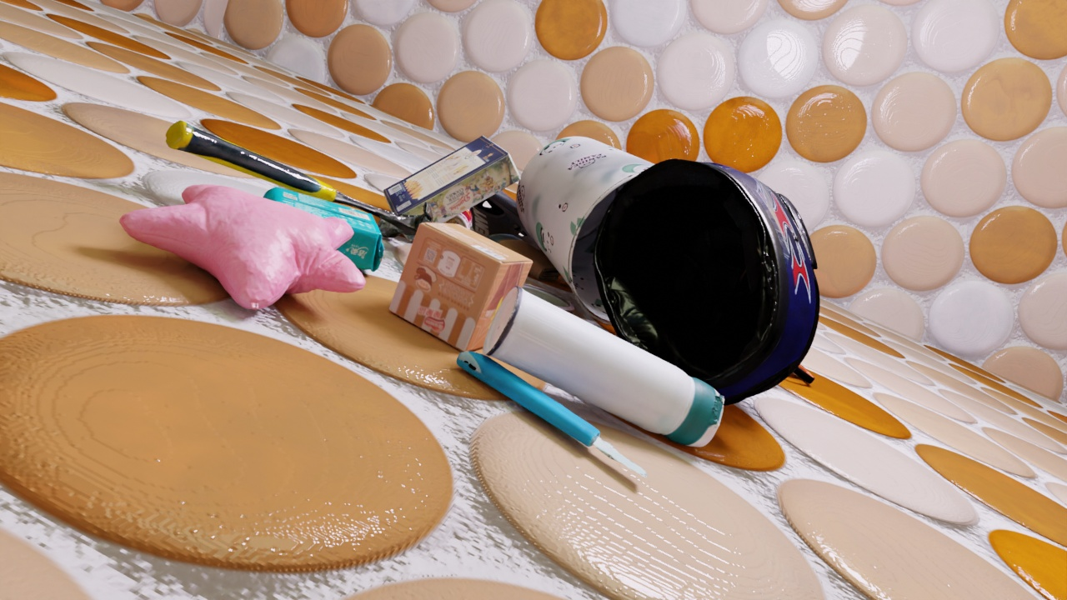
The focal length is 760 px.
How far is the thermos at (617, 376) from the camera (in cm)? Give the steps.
Edges: (494, 314), (720, 422)
True size parallel to the image plane ≈ 22.6 cm
Apparent size = √((720 - 494)² + (422 - 314)²) = 250 px
Depth = focal length × true size / apparent size = 760 × 22.6 / 250 = 68.7 cm
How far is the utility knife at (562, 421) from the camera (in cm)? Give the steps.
Edges: (460, 353), (646, 473)
True size parallel to the image plane ≈ 18.1 cm
Apparent size = √((646 - 460)² + (473 - 353)²) = 221 px
Depth = focal length × true size / apparent size = 760 × 18.1 / 221 = 62.2 cm
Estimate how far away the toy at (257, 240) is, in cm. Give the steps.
Edges: (122, 215), (364, 285)
True size parallel to the image plane ≈ 21.2 cm
Apparent size = √((364 - 122)² + (285 - 215)²) = 252 px
Depth = focal length × true size / apparent size = 760 × 21.2 / 252 = 63.9 cm
